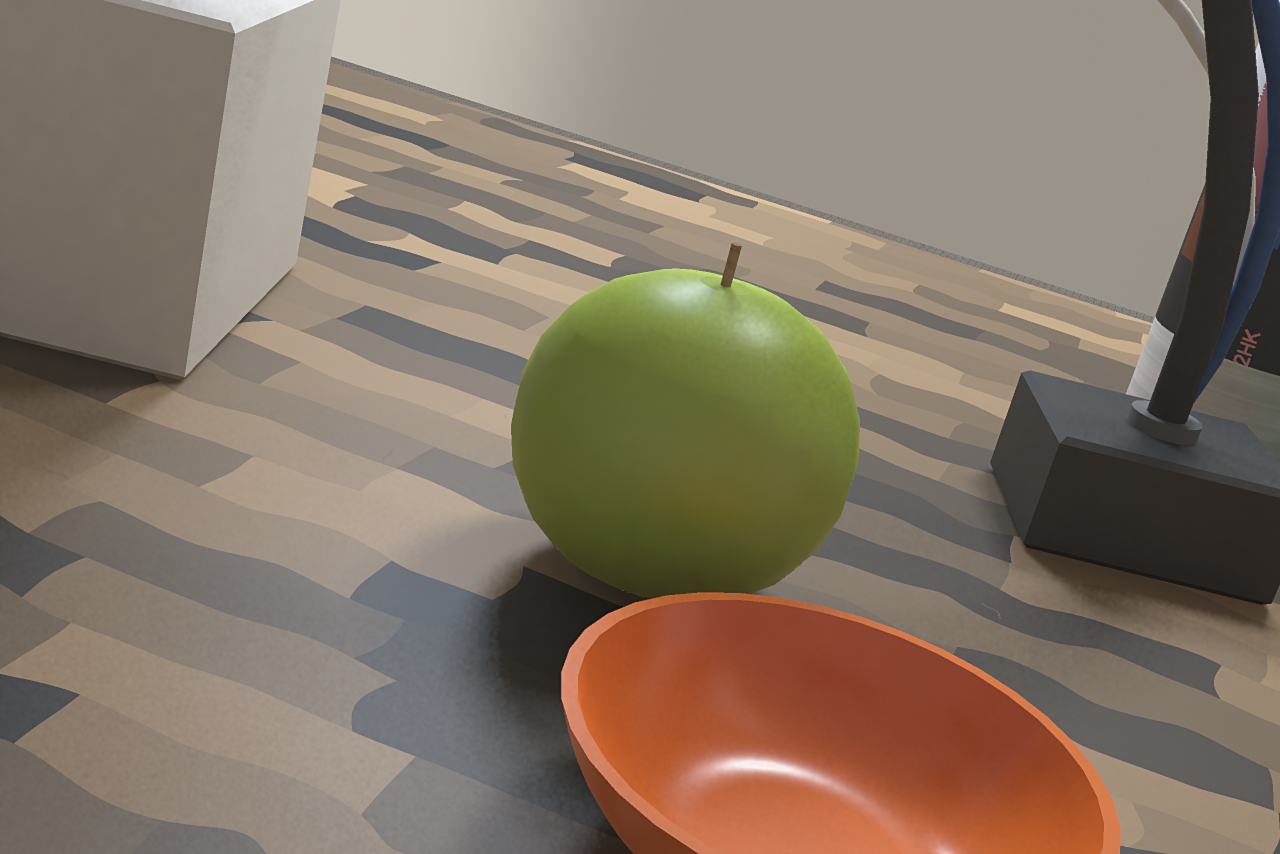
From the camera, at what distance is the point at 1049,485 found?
46.8 centimetres

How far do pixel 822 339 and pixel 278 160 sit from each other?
200 mm

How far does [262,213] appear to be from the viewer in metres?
0.48

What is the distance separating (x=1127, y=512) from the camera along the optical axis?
47.0cm

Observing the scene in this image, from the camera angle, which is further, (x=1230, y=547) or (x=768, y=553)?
(x=1230, y=547)

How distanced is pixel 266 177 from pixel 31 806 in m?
0.25

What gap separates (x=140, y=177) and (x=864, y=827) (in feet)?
0.82

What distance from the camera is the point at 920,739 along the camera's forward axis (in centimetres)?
32.7

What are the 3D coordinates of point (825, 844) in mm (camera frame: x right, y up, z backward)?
(35, -79, -303)

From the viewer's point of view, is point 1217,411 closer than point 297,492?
No

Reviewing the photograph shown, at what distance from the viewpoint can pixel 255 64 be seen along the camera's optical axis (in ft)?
1.42

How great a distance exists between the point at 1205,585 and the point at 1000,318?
0.27 metres

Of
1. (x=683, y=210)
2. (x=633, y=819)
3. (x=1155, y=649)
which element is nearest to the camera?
(x=633, y=819)

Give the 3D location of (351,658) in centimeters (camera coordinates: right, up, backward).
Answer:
(-6.0, -4.8, -33.1)

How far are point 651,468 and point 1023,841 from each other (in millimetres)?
108

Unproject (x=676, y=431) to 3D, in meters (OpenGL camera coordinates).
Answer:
(0.008, -0.001, -0.344)

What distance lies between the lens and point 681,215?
0.77m

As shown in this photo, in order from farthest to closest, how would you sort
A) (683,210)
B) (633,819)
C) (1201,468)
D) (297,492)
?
1. (683,210)
2. (1201,468)
3. (297,492)
4. (633,819)

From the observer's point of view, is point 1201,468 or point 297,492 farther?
point 1201,468

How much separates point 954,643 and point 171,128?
24.1 centimetres

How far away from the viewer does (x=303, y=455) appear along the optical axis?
0.41m

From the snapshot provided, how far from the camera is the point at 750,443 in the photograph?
0.35 m

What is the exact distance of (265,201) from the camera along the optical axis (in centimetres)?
48.4
